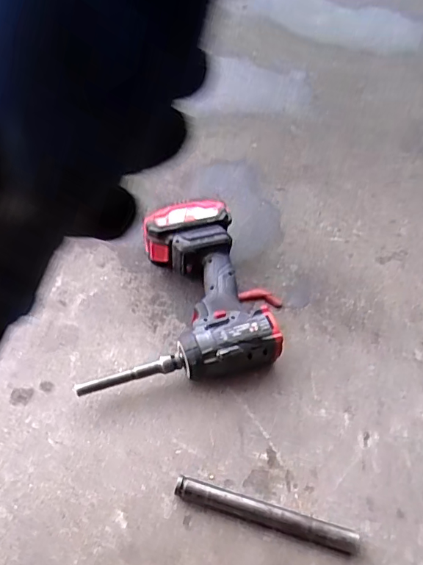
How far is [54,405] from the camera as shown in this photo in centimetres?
52.3

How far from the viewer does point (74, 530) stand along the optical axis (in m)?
0.443

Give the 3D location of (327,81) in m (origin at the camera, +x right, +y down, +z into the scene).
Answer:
(0.213, -0.371, 0.929)

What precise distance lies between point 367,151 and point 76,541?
73.4 centimetres

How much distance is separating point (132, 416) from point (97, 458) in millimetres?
61

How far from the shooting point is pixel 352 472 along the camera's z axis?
0.507 meters

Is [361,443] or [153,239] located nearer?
[361,443]

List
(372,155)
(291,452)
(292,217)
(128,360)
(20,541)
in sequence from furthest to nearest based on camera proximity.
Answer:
(372,155)
(292,217)
(128,360)
(291,452)
(20,541)

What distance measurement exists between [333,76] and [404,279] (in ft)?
1.556

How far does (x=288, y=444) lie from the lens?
519 millimetres

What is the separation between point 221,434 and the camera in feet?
1.702

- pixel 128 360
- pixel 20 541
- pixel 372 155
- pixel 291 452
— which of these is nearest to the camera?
pixel 20 541

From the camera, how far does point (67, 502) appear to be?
18.06 inches

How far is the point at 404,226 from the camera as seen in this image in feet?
2.399

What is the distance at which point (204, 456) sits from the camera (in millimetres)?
503

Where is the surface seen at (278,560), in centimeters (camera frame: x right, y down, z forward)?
(6.6, 27.5, 44.1)

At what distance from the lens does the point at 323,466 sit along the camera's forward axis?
508mm

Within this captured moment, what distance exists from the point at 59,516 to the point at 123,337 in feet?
0.733

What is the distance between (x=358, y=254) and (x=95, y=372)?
411 mm

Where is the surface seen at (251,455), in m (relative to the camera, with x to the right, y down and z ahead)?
(0.044, 0.194, 0.507)

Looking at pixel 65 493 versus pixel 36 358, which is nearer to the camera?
pixel 65 493

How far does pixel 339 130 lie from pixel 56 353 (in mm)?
615

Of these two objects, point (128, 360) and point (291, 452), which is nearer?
point (291, 452)
